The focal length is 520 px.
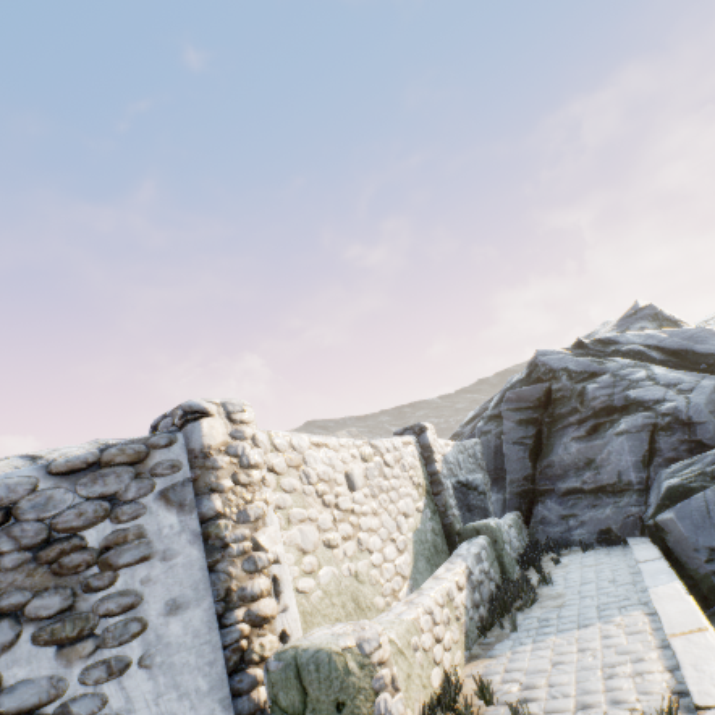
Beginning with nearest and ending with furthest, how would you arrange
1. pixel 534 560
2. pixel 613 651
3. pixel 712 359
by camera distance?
pixel 613 651 < pixel 534 560 < pixel 712 359

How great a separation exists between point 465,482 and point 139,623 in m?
8.30

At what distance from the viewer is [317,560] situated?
5.28m

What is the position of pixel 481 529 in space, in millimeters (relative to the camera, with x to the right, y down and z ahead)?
(2150, 3008, 8655)

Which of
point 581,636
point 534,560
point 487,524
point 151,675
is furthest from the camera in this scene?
point 534,560

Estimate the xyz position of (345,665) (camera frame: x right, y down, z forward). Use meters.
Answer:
(-0.07, 2.05, 3.34)

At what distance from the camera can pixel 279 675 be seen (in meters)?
3.49

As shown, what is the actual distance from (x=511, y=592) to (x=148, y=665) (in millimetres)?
5692

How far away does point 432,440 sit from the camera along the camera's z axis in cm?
981

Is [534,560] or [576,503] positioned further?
[576,503]

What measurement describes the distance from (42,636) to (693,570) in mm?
8856

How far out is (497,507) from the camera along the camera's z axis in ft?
44.7

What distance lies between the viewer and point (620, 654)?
4704 mm

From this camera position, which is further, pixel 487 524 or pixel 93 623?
pixel 487 524

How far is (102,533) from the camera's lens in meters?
4.01

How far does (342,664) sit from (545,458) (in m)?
10.0

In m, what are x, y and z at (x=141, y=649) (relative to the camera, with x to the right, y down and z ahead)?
(-1.57, 2.16, 3.80)

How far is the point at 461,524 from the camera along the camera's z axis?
9.64 metres

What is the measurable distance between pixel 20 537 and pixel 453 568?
16.4 feet

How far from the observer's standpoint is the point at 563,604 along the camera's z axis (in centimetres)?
681

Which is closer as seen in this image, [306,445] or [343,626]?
[343,626]

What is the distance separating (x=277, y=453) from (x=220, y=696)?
2173mm

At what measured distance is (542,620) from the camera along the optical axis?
6.39 meters
